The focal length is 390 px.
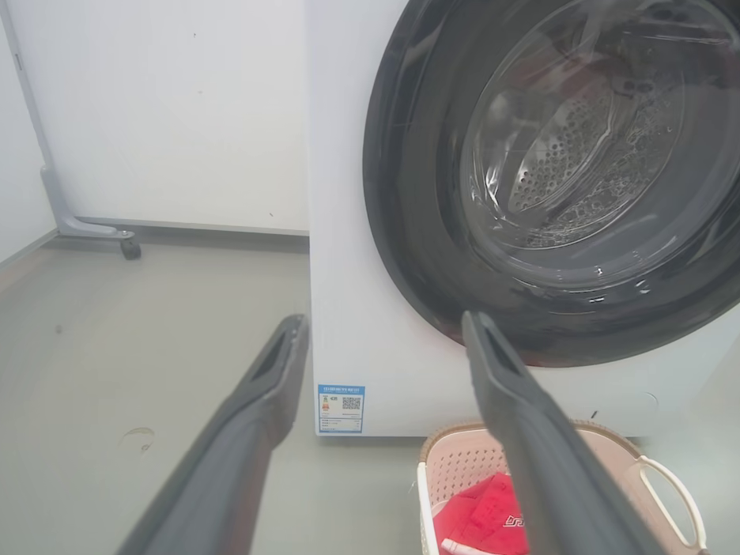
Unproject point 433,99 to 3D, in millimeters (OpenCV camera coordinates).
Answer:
(56, -155, 343)

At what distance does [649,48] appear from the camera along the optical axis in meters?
0.347

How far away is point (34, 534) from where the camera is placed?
18.77 inches

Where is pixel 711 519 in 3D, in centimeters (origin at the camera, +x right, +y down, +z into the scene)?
(52.6, 37.1, 52.2)

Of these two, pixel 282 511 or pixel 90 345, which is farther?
pixel 90 345

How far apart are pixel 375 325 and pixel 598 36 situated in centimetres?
37.4

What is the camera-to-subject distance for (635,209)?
426 millimetres

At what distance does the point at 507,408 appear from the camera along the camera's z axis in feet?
0.240

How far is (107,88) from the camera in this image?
0.983 meters

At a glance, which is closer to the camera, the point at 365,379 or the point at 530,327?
the point at 530,327

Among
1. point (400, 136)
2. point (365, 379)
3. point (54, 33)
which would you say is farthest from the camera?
point (54, 33)

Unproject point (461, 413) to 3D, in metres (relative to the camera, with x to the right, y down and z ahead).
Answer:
(0.140, 0.208, 0.573)

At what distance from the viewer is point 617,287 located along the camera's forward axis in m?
0.434

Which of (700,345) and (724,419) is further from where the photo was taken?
(724,419)

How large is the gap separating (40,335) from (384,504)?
2.590ft

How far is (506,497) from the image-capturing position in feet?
1.547

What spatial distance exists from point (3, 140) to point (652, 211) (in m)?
1.323

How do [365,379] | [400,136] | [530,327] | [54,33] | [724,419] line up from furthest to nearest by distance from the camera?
[54,33] > [724,419] > [365,379] > [530,327] > [400,136]

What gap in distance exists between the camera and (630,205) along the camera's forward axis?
16.76 inches

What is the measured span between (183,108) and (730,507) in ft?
4.521

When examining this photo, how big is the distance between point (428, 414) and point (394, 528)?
162mm

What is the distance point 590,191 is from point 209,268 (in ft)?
3.216

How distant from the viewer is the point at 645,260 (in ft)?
1.406
